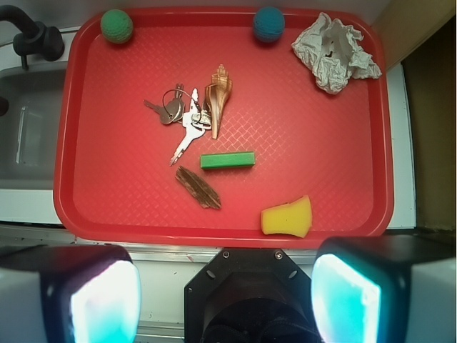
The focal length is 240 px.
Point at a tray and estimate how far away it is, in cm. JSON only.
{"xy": [321, 142], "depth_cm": 29.5}
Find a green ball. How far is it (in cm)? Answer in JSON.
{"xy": [116, 25], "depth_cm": 28.6}
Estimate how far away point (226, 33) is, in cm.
31.4
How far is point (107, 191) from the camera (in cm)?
29.9
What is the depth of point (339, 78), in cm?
28.9
